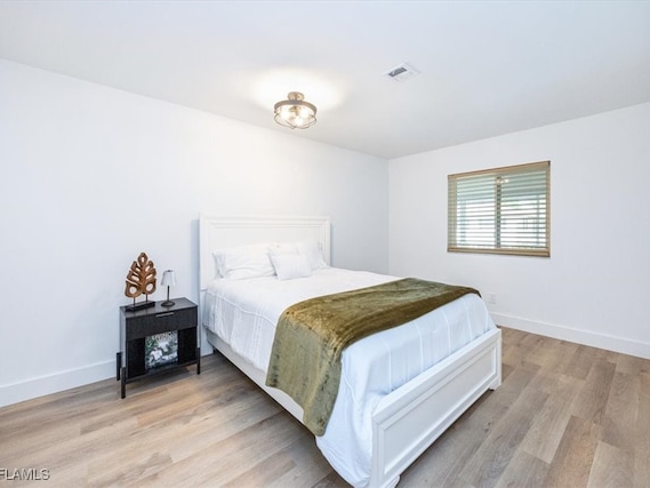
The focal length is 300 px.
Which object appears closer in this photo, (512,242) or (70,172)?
(70,172)

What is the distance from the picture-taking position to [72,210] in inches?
95.2

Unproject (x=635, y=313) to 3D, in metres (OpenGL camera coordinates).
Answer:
(2.97, -0.67, -2.79)

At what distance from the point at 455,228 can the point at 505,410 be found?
8.58 ft

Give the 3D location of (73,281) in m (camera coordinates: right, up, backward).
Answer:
(-1.95, -0.29, -2.43)

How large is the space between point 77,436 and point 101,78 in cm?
250

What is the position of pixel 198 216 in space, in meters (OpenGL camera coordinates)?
(-1.23, 0.27, -3.02)

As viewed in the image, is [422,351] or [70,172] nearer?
[422,351]

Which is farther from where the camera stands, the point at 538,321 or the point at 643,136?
the point at 538,321

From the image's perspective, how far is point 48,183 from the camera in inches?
91.8

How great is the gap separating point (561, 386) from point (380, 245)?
2.96 meters

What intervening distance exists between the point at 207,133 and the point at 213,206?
72 cm

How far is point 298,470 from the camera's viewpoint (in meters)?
1.57

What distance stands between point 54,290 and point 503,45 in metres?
3.57

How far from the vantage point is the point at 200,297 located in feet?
9.71

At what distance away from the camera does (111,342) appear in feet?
8.50

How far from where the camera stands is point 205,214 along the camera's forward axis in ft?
9.86

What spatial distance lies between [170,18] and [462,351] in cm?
263

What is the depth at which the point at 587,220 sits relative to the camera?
119 inches

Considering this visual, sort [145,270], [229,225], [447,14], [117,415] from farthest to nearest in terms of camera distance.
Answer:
[229,225] → [145,270] → [117,415] → [447,14]

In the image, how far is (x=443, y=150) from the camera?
4233mm

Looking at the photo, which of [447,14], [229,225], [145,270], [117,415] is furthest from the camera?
[229,225]

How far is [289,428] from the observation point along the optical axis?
6.26ft
